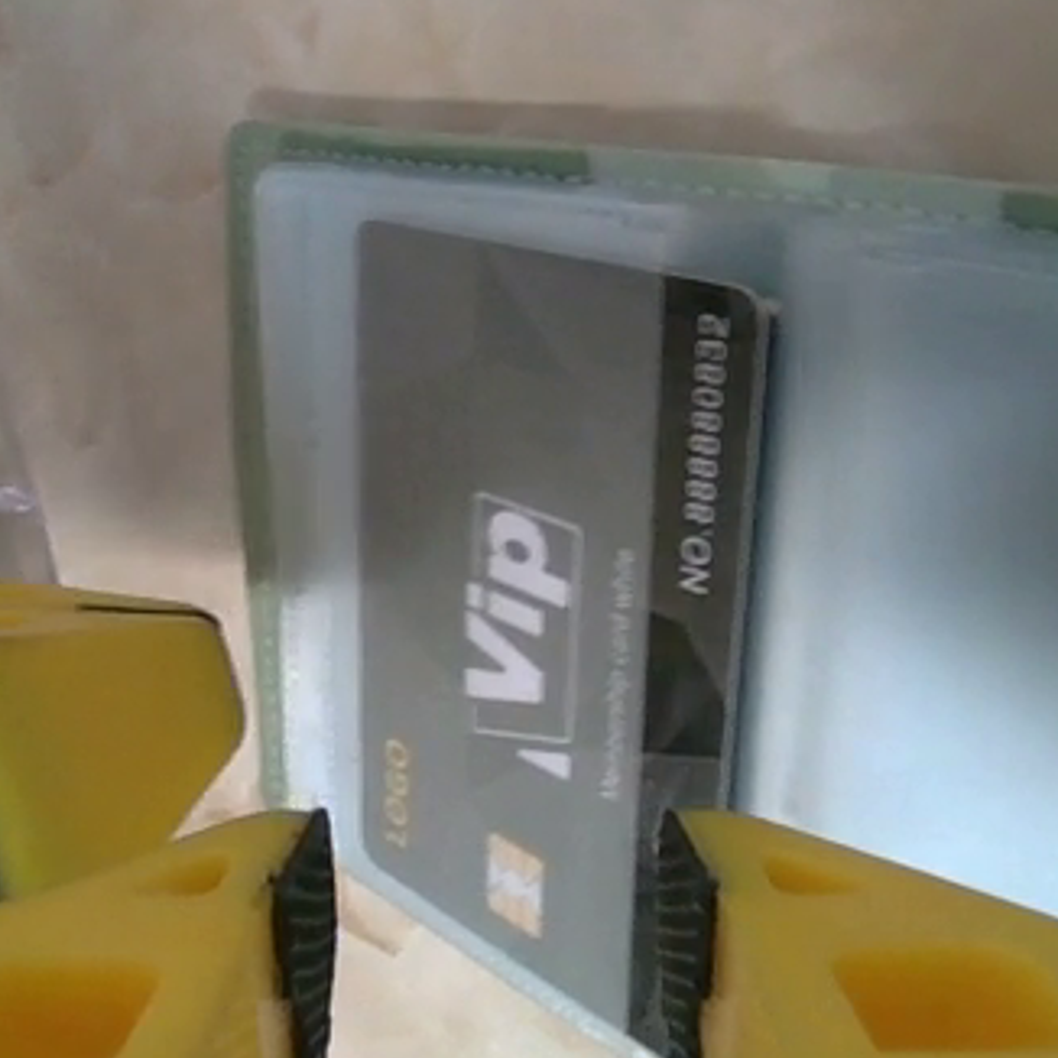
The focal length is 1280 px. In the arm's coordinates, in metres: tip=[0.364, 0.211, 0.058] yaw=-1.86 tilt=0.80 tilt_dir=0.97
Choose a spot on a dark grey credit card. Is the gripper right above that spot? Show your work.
Dark grey credit card: pixel (540, 540)
Spot straight below the gripper: (783, 696)
Gap right in the image ≈ -0.028 m
Gap up in the image ≈ 0.009 m
Image right, in the arm's axes = (cos(yaw), sin(yaw)) = (cos(-1.86), sin(-1.86)) = (-0.285, -0.958)
Image up, in the arm's axes = (-sin(yaw), cos(yaw)) = (0.958, -0.285)
Move = gap right × image right + gap up × image up = -0.028 × (-0.285, -0.958) + 0.009 × (0.958, -0.285) = (0.017, 0.024) m
Target = tip + move = (0.364, 0.211) + (0.017, 0.024) = (0.381, 0.235) m
Length of the move = √(0.017² + 0.024²) = 0.029 m
Lined up (within 0.02 m)? 0.029 ≥ 0.02, so no
